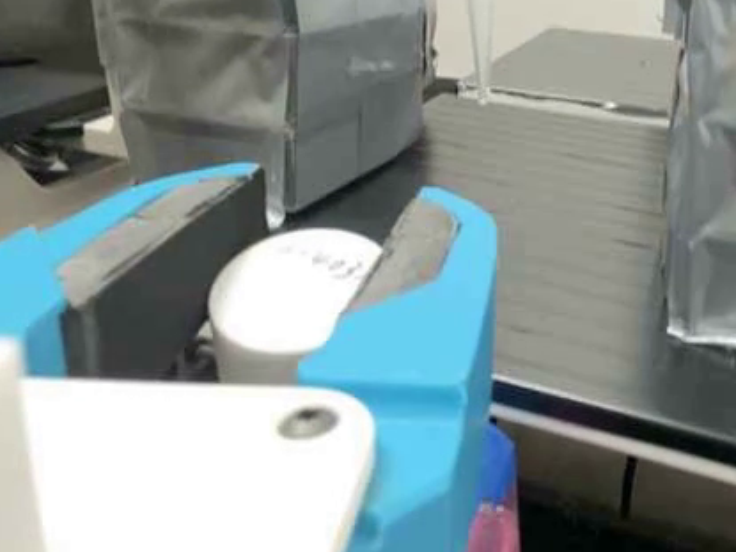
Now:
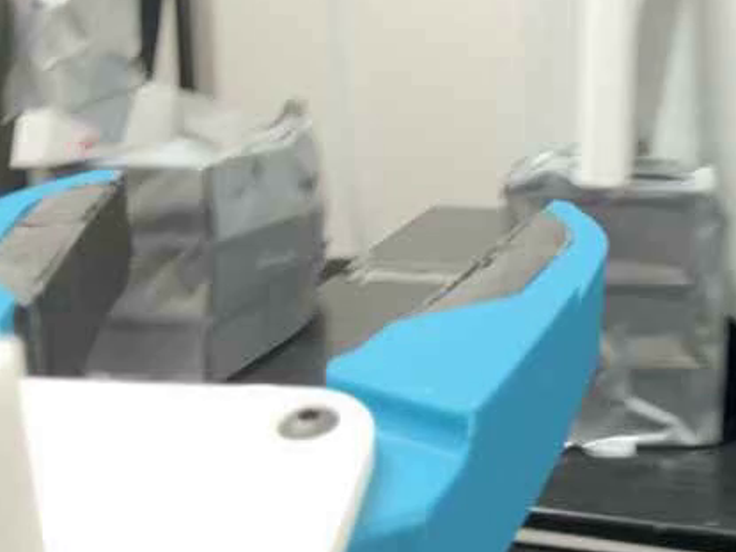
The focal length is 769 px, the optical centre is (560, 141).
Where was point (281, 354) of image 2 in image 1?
[376, 179]
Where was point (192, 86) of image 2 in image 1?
out of view
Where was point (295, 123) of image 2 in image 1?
out of view
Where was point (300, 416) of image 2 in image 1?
on the gripper
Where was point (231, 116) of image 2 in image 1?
out of view
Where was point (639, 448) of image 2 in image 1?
out of view
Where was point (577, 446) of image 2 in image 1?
out of view
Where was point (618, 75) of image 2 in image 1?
out of view
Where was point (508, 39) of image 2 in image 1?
out of view
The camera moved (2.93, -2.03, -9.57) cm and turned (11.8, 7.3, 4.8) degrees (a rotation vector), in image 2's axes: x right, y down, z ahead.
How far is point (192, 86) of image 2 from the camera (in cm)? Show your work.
Same point in image 1: out of view, so can't triangulate
Depth: about 125.7 cm
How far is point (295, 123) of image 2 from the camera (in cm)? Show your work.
Same point in image 1: out of view, so can't triangulate
Depth: about 49.7 cm
